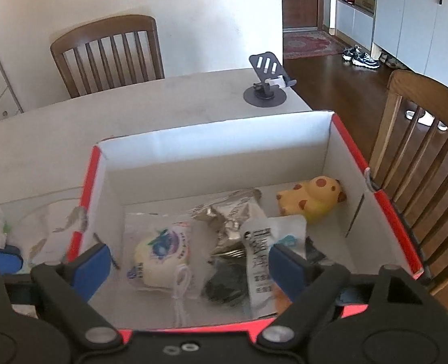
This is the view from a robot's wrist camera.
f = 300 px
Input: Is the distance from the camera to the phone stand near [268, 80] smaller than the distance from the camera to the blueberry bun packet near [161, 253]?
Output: no
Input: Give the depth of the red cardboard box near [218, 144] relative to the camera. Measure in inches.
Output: The red cardboard box near [218, 144] sits about 13.4in away.
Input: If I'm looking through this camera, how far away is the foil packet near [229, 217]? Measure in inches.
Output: About 12.3in.
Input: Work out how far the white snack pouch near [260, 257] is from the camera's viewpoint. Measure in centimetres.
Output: Looks like 28.2cm.
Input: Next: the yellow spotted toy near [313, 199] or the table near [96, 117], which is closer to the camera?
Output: The yellow spotted toy is closest.
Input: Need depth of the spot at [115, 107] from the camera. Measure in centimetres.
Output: About 56.7cm.
